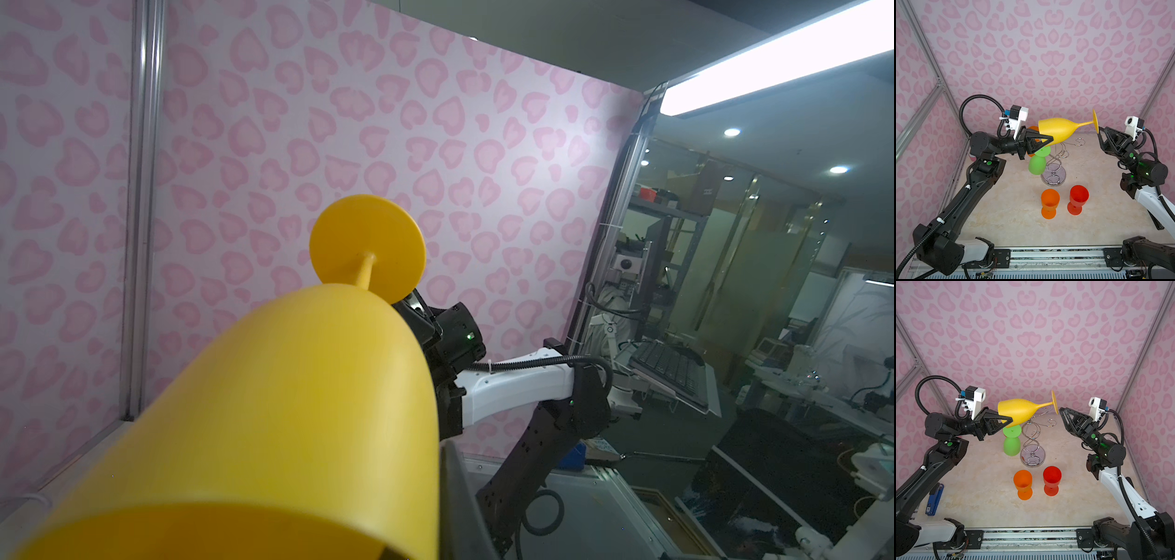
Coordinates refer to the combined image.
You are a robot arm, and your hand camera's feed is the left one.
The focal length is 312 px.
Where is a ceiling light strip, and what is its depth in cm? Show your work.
Location: (774, 63)
Opposite edges: (772, 40), (785, 83)
Size in the image = sqrt((785 - 772)^2 + (83 - 40)^2) = 45 px
True size ≈ 6.2 cm
Depth = focal length * true size / size in the image = 312 * 6.2 / 45 = 43.0 cm
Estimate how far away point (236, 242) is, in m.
0.70
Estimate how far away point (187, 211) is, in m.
0.67
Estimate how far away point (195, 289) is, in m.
0.71
